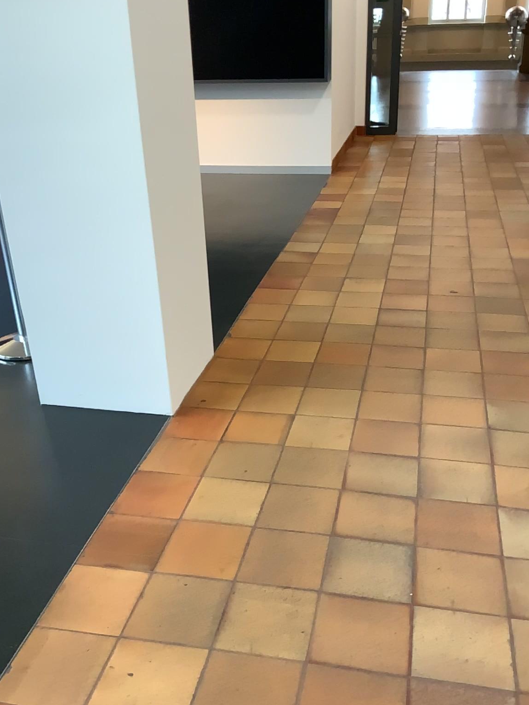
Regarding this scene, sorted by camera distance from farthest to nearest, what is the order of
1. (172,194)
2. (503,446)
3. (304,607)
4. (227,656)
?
(172,194), (503,446), (304,607), (227,656)

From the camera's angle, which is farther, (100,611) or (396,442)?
(396,442)

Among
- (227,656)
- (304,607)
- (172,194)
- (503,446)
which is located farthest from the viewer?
(172,194)

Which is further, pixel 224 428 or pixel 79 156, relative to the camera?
pixel 224 428

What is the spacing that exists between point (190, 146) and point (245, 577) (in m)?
1.73

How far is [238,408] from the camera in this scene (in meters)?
3.03

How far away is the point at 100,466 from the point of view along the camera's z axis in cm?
266

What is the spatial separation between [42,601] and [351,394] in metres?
1.54

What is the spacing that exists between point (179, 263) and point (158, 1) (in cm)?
95

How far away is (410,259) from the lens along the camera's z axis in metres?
4.71

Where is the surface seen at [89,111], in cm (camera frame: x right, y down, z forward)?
(-60, -83, 255)

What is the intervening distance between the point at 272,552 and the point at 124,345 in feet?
3.68

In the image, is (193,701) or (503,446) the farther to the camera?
(503,446)

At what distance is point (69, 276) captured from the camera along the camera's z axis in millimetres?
2836

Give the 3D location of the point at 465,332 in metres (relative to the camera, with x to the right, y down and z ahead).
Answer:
(1.01, -0.10, 3.66)

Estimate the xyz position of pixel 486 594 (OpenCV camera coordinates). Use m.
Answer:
(0.61, 0.67, 2.00)

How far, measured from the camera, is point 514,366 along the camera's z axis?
329 cm

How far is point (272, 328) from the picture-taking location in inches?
150

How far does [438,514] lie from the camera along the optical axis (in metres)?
2.33

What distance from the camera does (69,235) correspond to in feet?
9.07

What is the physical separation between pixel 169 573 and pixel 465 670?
863mm

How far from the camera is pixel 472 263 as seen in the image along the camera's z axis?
15.1ft

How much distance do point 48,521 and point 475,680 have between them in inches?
54.6
